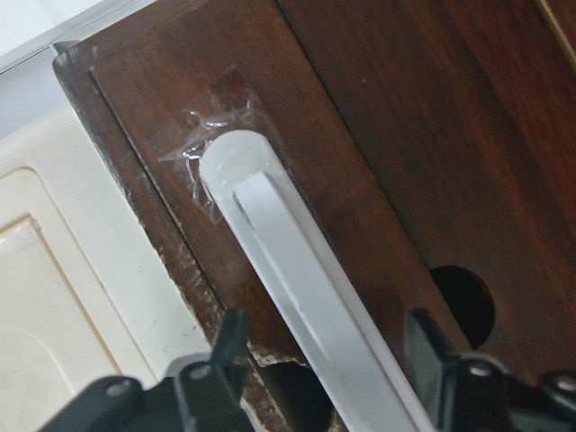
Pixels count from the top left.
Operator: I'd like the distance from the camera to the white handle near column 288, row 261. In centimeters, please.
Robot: Roughly 14.4 centimeters.
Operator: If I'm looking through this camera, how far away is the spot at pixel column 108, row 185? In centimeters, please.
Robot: 17.4 centimeters.
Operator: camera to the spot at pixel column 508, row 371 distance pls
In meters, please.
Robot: Its depth is about 0.180 meters.
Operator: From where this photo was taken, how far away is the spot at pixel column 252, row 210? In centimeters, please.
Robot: 14.5 centimeters or so.
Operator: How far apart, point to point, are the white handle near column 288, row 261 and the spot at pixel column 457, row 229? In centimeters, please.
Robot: Roughly 7.9 centimeters in a straight line.
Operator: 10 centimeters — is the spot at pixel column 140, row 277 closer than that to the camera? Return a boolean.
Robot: False
